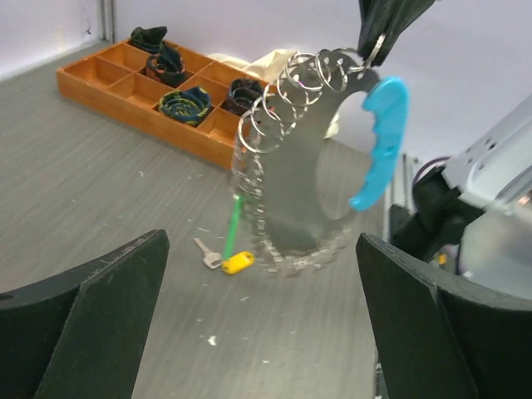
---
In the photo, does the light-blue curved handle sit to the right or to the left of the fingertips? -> Right
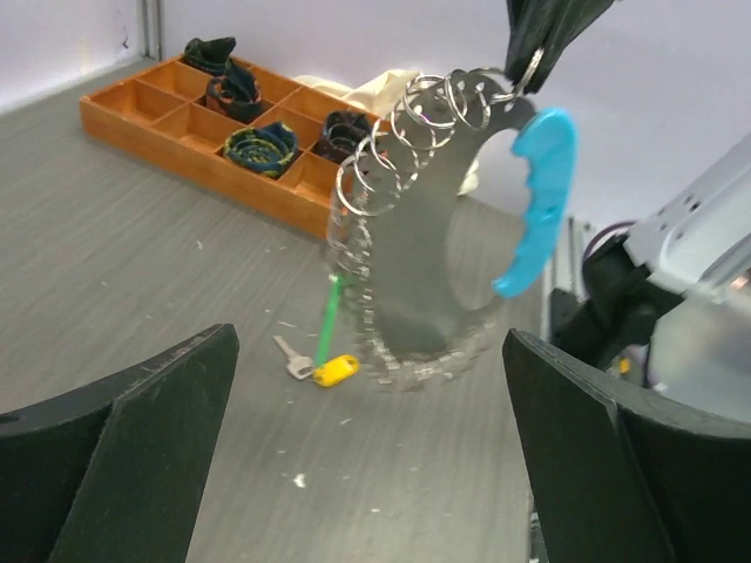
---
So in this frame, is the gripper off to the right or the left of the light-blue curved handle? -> Left
